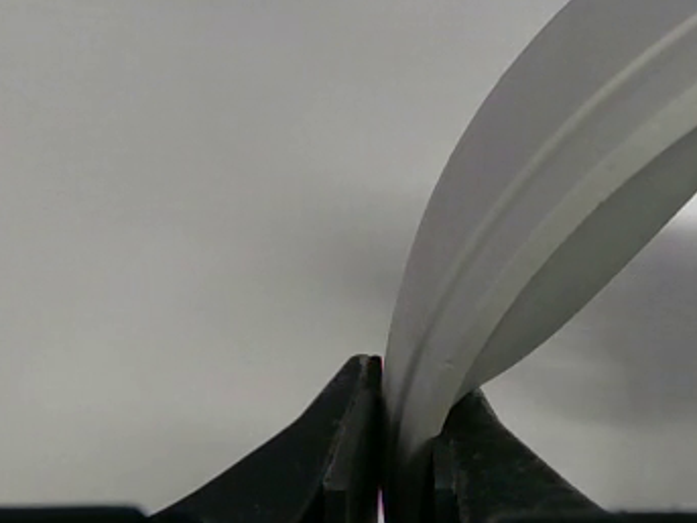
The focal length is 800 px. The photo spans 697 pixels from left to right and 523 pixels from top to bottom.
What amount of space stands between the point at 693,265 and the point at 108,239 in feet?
0.718

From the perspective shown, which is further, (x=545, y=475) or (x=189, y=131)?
(x=189, y=131)

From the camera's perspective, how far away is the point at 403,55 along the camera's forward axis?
0.299 m

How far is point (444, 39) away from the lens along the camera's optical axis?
297mm

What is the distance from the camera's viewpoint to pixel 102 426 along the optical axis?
1.012ft

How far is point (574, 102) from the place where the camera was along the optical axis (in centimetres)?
9.1

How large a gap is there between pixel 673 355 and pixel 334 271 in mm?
129

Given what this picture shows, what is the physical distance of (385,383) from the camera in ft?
0.391

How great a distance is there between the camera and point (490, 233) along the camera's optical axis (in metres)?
0.096

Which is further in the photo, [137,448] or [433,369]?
[137,448]

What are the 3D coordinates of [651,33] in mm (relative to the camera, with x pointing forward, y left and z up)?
(88, -35, 26)

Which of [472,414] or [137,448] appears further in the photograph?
[137,448]

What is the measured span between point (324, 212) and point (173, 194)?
5.7cm

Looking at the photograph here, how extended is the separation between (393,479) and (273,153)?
0.676ft

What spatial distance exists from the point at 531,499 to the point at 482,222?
0.114 feet

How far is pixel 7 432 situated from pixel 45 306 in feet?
0.164

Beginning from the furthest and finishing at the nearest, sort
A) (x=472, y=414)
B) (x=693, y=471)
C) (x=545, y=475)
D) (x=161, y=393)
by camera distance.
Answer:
1. (x=161, y=393)
2. (x=693, y=471)
3. (x=472, y=414)
4. (x=545, y=475)

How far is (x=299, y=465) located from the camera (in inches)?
3.64

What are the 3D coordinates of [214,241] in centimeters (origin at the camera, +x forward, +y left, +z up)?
(30.6, 4.9, 0.7)

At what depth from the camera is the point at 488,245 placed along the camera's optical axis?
9.6cm

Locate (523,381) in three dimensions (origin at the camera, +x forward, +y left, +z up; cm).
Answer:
(28.8, -6.5, -4.4)

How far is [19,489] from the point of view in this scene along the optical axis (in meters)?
0.312

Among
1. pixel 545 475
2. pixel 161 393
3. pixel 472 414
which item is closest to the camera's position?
pixel 545 475
